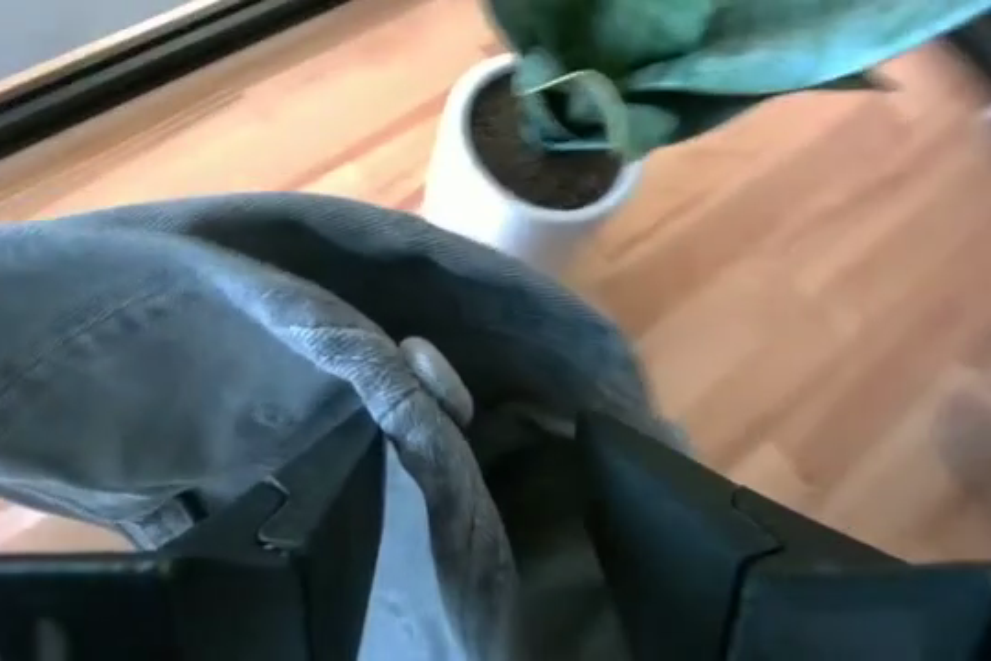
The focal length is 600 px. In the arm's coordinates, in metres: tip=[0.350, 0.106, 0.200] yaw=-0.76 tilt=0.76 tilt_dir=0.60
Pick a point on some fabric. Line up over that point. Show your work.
Fabric: at (109, 357)
Where the gripper would land: (386, 524)
Error right in the picture: about -0.076 m
Error up in the picture: about 0.017 m
Picture right, in the arm's axes = (cos(yaw), sin(yaw)) = (cos(-0.76), sin(-0.76)) = (0.725, -0.689)
Picture up, in the arm's axes = (-sin(yaw), cos(yaw)) = (0.689, 0.725)
Move = error right * picture right + error up * picture up = -0.076 * (0.725, -0.689) + 0.017 * (0.689, 0.725) = (-0.043, 0.065) m
New position = tip + move = (0.350, 0.106) + (-0.043, 0.065) = (0.307, 0.171) m
Length of the move = sqrt((-0.043)^2 + 0.065^2) = 0.078 m
Lined up already (within 0.02 m)? 0.078 >= 0.02, so no
